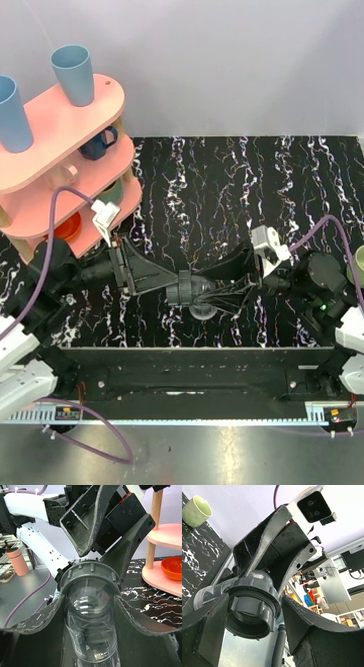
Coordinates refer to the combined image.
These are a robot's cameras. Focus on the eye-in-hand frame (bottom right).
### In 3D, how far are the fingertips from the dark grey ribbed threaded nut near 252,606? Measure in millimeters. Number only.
13

